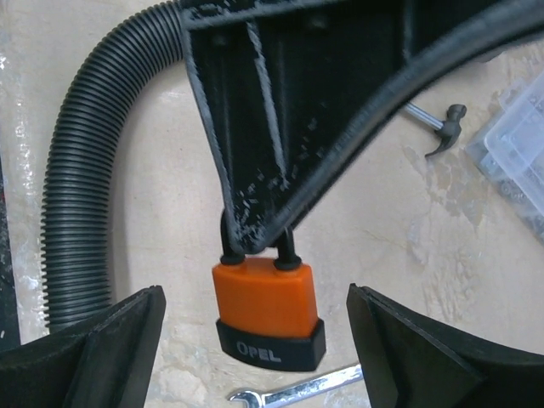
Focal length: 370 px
If I tell you to grab whichever is farther right in the image, which do you take, the orange padlock seen at (267, 306) or the little hammer seen at (447, 127)?
Answer: the little hammer
Would a student be correct in claiming the camera is closer to the orange padlock seen at (267, 306) than to the little hammer seen at (447, 127)?
Answer: yes
From the camera's view, which side of the orange padlock seen at (267, 306) faces away from the little hammer seen at (447, 127), left or right, so a sideways reach there won't hit the little hammer seen at (447, 127)?
Answer: left
